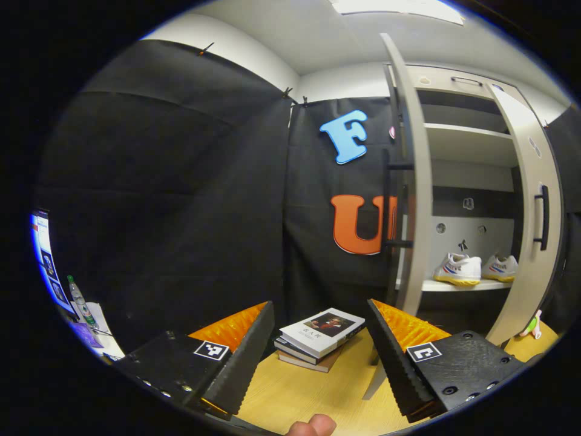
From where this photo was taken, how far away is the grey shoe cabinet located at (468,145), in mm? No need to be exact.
346
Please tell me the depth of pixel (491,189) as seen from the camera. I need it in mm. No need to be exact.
399
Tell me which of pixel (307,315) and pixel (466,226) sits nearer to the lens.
pixel (466,226)
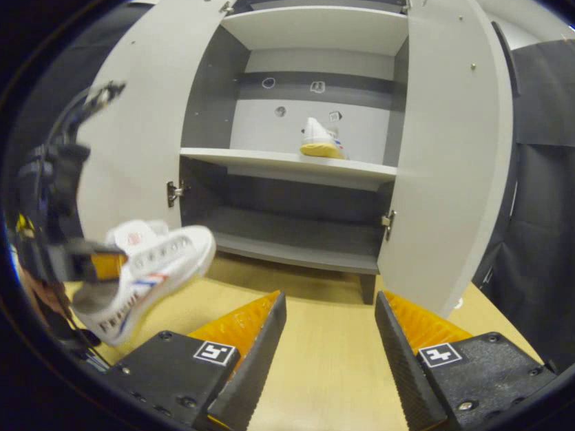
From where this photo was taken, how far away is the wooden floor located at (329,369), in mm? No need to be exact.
279
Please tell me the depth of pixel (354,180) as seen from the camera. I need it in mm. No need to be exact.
593
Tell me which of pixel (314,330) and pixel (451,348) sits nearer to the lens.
pixel (451,348)
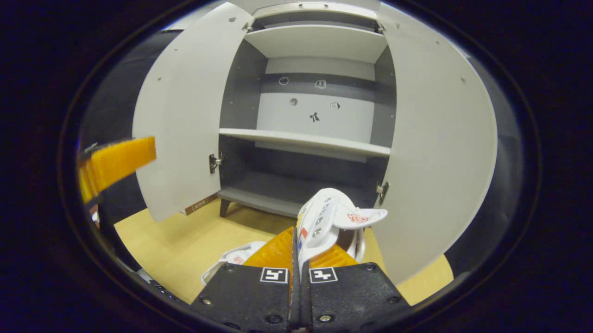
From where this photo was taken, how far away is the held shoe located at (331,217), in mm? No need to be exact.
112
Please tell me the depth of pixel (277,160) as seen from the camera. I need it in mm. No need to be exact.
262
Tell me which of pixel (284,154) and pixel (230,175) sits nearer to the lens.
pixel (230,175)
